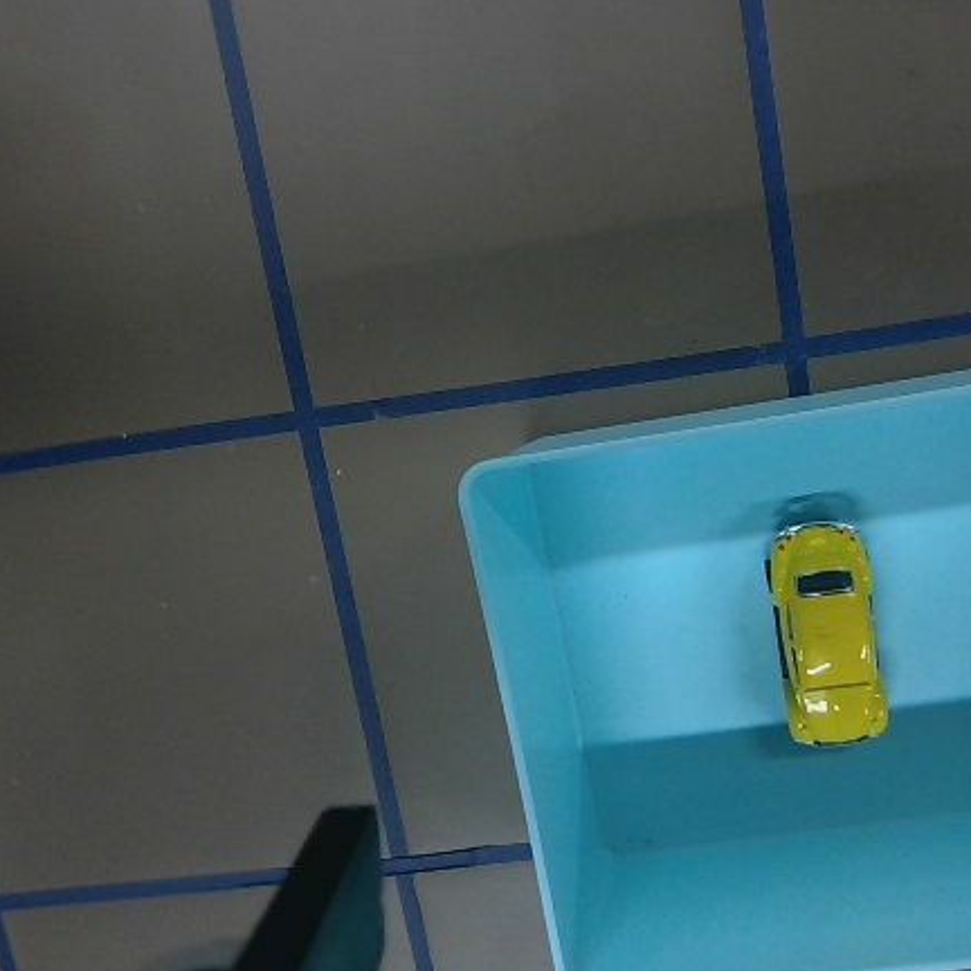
Question: Relative to the hand, does the car fall on the left or right?
A) right B) left
Answer: A

Question: Compute the distance along the gripper's forward axis from the finger tips to the car.
A) 1050 millimeters B) 1949 millimeters C) 566 millimeters D) 305 millimeters
Answer: D

